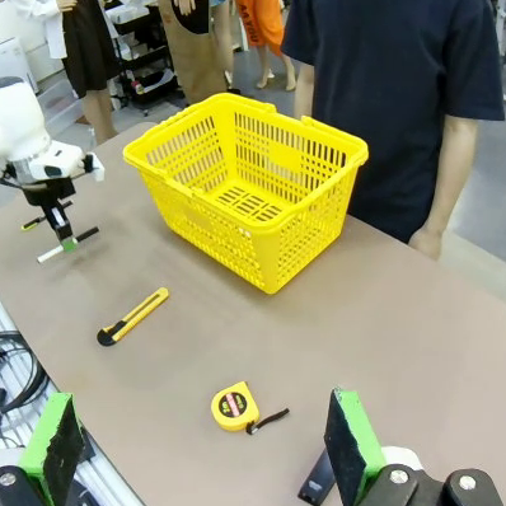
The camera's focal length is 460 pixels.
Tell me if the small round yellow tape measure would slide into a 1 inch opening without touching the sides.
No.
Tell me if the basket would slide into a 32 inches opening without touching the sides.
Yes.
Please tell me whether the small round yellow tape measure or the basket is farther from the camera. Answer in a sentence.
It's the basket.
